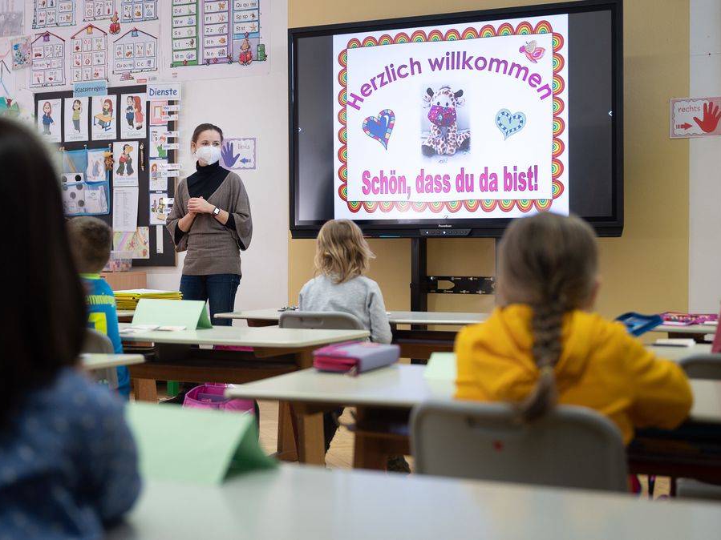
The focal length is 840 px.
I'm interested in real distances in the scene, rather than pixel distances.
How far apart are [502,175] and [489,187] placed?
96mm

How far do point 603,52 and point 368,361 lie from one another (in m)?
3.03

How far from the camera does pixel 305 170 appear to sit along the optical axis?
4828 mm

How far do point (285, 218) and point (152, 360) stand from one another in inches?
91.1

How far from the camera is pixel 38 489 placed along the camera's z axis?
681 millimetres

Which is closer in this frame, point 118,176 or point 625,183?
point 625,183

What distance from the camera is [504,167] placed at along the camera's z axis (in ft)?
14.7

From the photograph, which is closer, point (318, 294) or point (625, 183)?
point (318, 294)

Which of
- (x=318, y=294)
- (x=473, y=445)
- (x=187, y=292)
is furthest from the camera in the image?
(x=187, y=292)

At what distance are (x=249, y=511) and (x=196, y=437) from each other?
0.15m

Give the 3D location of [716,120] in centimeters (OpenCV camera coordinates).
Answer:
(183, -77, 438)

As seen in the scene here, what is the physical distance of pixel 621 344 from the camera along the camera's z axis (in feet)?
4.12

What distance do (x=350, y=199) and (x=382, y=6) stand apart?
1162 mm

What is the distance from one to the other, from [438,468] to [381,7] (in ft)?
13.4

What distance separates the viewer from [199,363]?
289 cm

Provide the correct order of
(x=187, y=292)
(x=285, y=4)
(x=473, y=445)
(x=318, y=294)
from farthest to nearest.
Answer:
(x=285, y=4) → (x=187, y=292) → (x=318, y=294) → (x=473, y=445)

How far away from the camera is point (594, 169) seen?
169 inches

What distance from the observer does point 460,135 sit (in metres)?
4.55

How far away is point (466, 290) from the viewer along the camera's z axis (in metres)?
4.74

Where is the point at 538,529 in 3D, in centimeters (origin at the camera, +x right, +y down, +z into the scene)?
(16, 24, 77)

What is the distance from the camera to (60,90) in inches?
223

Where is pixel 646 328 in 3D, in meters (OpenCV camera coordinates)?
(0.63, 0.13, 1.88)

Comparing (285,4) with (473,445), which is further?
(285,4)
